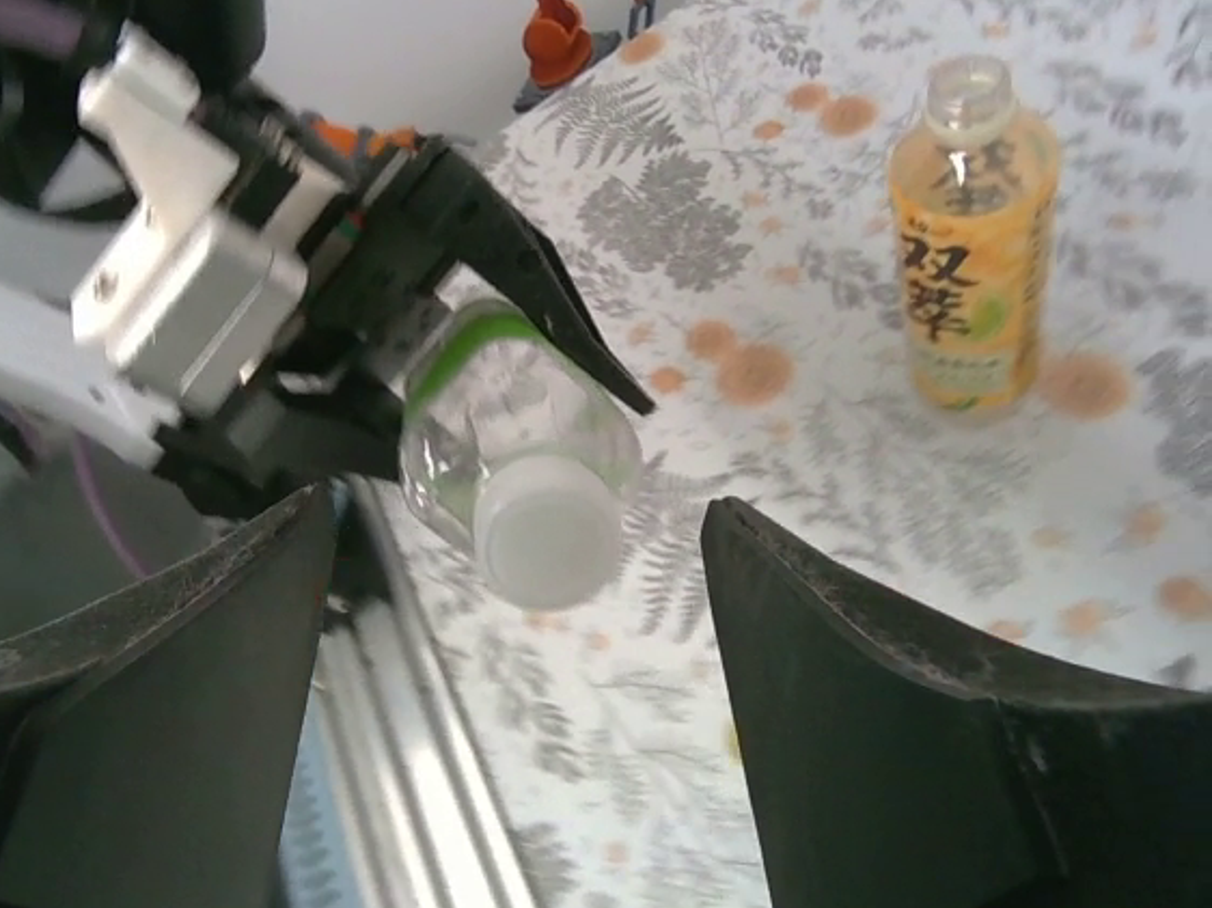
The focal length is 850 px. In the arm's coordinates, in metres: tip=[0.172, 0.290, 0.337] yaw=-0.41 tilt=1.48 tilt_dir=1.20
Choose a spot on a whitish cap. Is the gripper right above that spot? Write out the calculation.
Whitish cap: at (544, 535)
Where the gripper would land: (598, 593)
Error right in the image ≈ -0.008 m
Error up in the image ≈ 0.010 m
Image right, in the arm's axes = (cos(yaw), sin(yaw)) = (cos(-0.41), sin(-0.41)) = (0.917, -0.399)
Image up, in the arm's axes = (-sin(yaw), cos(yaw)) = (0.399, 0.917)
Move = error right × image right + error up × image up = -0.008 × (0.917, -0.399) + 0.010 × (0.399, 0.917) = (-0.003, 0.012) m
Goal = tip + move = (0.172, 0.290) + (-0.003, 0.012) = (0.169, 0.302) m
Length of the move = √((-0.003)² + 0.012²) = 0.012 m
Lined up (within 0.02 m)? 0.012 < 0.02, so yes
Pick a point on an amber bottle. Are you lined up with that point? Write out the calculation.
Amber bottle: at (969, 244)
Where the gripper would land: (598, 593)
Error right in the image ≈ 0.117 m
Error up in the image ≈ 0.176 m
Image right, in the arm's axes = (cos(yaw), sin(yaw)) = (cos(-0.41), sin(-0.41)) = (0.917, -0.399)
Image up, in the arm's axes = (-sin(yaw), cos(yaw)) = (0.399, 0.917)
Move = error right × image right + error up × image up = 0.117 × (0.917, -0.399) + 0.176 × (0.399, 0.917) = (0.178, 0.115) m
Goal = tip + move = (0.172, 0.290) + (0.178, 0.115) = (0.350, 0.405) m
Length of the move = √(0.178² + 0.115²) = 0.212 m
Lined up (within 0.02 m)? 0.212 ≥ 0.02, so no
